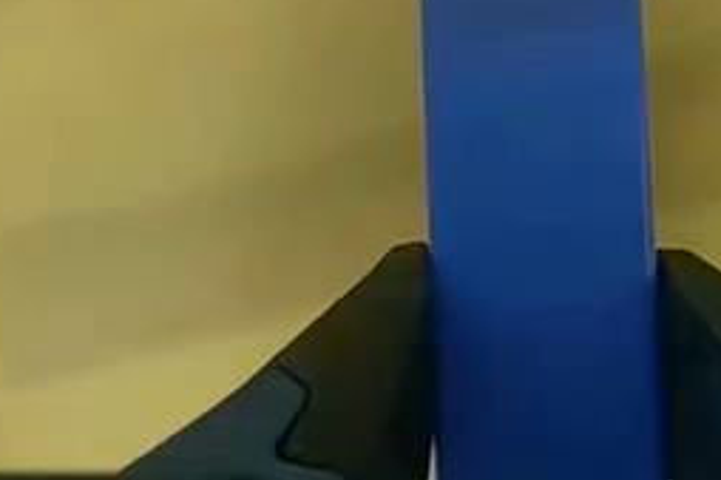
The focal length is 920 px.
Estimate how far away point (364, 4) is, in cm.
12.2
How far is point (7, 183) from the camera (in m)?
0.13
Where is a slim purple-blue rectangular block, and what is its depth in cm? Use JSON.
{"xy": [549, 438], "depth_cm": 9.3}
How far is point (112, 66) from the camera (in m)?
0.13
